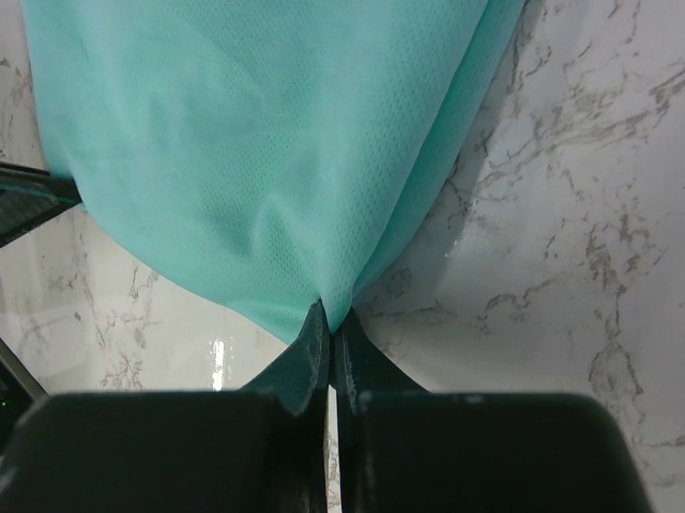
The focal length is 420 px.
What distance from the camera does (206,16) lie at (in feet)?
0.459

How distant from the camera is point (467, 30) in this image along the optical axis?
3.87 inches

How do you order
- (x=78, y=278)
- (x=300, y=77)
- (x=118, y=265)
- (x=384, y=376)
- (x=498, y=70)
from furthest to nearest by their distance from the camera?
(x=78, y=278), (x=118, y=265), (x=300, y=77), (x=498, y=70), (x=384, y=376)

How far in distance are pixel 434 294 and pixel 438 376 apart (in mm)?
28

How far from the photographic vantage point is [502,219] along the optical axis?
4.43 inches

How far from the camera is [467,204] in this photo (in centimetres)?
11.7

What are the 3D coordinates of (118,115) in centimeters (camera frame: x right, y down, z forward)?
(-9.6, -6.1, 17.9)

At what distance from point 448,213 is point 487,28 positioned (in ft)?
0.156

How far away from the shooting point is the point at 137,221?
0.602 ft

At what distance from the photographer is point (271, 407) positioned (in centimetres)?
3.7

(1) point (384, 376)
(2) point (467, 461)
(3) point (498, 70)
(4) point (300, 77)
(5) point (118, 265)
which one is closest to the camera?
(2) point (467, 461)

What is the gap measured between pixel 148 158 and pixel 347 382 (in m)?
0.137

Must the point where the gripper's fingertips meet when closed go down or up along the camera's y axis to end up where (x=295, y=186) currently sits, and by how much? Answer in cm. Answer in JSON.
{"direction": "up", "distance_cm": 4.3}

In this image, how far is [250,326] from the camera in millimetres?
189

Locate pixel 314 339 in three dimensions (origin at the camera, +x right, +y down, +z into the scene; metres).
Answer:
(-0.007, 0.021, 0.109)

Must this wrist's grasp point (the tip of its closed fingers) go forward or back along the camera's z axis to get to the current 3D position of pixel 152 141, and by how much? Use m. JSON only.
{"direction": "forward", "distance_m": 0.020}

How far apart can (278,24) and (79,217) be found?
215mm

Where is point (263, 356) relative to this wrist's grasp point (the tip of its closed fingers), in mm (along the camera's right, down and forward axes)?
(-33, 24, 40)

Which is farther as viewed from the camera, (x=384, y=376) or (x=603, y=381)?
(x=603, y=381)

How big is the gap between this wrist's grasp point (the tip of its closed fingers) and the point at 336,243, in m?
0.040

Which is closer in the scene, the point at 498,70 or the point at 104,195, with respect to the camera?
the point at 498,70

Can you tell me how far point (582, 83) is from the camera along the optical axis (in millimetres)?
95

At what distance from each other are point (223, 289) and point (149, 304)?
10.0cm

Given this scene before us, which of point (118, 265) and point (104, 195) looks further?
point (118, 265)

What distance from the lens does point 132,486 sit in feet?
0.097

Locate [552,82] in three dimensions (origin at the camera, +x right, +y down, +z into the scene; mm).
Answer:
(50, -41, 98)

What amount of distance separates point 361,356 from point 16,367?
523mm
